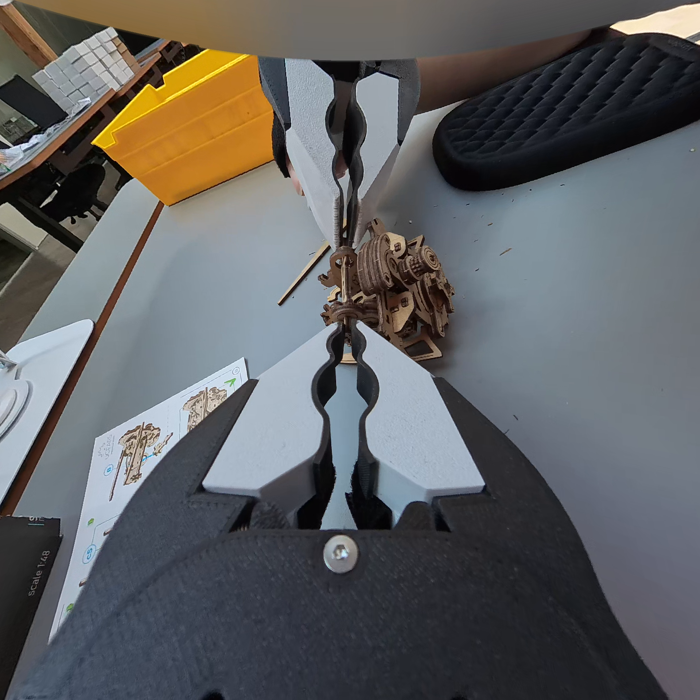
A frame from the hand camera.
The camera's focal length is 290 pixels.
- How far is the yellow bin @ x=197, y=128 beyond the spot at x=195, y=438 as seen from the camera? Tell me briefly.
- 28.8 cm more distance.
- How far is the loose wooden stick @ x=302, y=275 beyond the partly built wooden model @ x=401, y=288 as seen from the camera? Tell me briefly.
- 10.5 cm more distance.
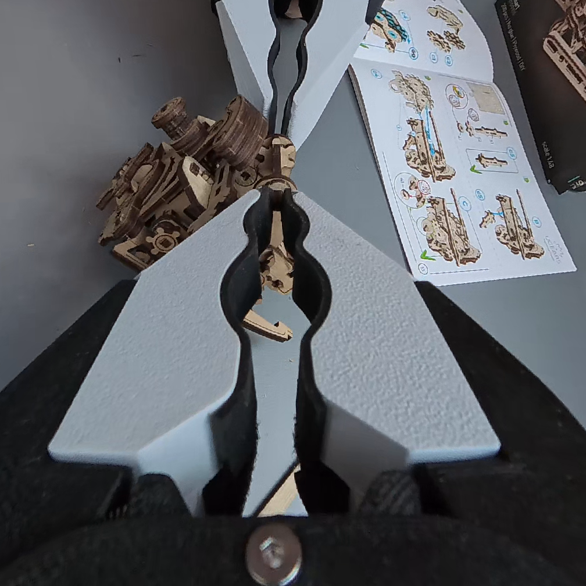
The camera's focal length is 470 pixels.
- How far is the instruction sheet @ x=448, y=142 beyond the spot at x=268, y=315 as seen from the camera? Tell me briefly.
- 9.0 cm more distance.
- How far is the spot at x=100, y=211 beyond the spot at x=480, y=431 as seen from the camera? Tell me briefly.
- 11.2 cm more distance.
